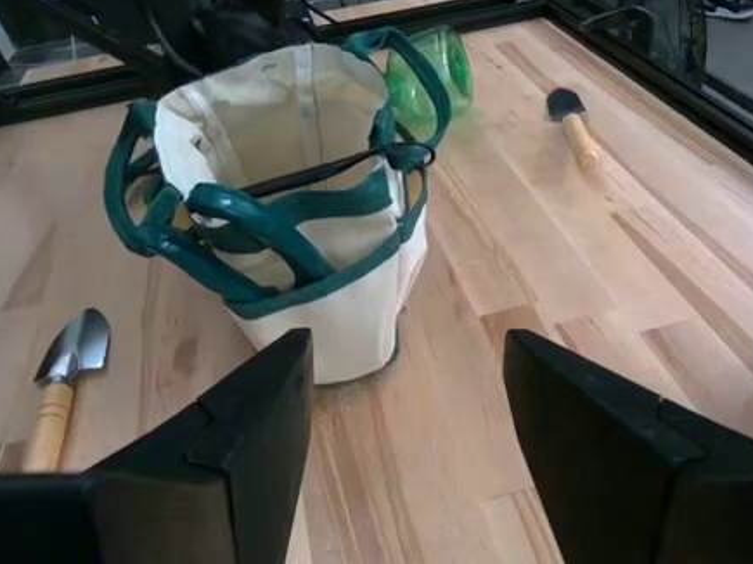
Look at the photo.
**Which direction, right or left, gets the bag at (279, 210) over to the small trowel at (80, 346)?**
left

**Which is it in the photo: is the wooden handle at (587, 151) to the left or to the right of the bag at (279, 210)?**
right

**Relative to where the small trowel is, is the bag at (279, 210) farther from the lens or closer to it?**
closer

